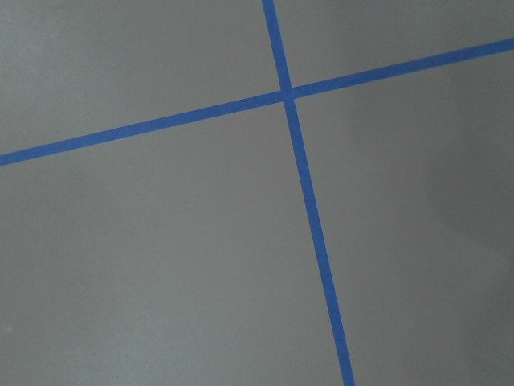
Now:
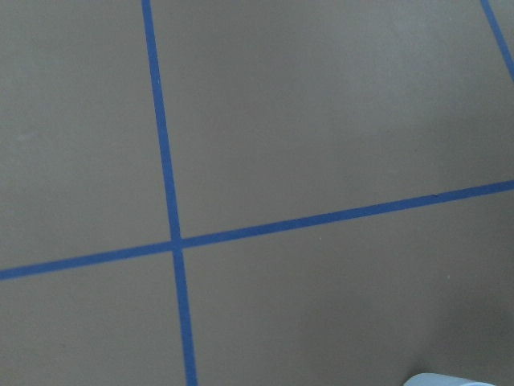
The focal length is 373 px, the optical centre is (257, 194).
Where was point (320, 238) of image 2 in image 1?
[446, 78]
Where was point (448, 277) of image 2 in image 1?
out of view
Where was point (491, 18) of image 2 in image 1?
out of view
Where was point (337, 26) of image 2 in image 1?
out of view
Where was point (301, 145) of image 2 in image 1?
out of view
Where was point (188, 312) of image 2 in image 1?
[306, 164]
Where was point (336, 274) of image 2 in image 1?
[463, 117]
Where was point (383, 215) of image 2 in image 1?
out of view
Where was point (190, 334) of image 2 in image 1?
[310, 186]
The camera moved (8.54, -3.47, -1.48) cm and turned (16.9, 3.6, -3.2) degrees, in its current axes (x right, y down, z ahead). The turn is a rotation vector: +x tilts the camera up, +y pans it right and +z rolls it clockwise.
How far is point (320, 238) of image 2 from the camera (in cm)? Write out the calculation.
Same point in image 1: (446, 78)
Lens distortion: small
With the camera's turn undone = (446, 78) rotated by (-16.9, -3.6, 3.2) degrees = (413, 202)
Parallax in x = 413 - 320 = 93 px
Pixels from centre = 413 - 257 = 156 px
Depth = (focal length · move right - pixels from centre · move ahead) / parallax = (373 · 8.54 - 156 · (-1.48)) / 93 = (3185.42 - (-230.88)) / 93 = 3416.3 / 93 = 36.7 cm
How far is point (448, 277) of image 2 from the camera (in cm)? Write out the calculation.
Same point in image 1: out of view, so can't triangulate
Depth ≈ 36.0 cm
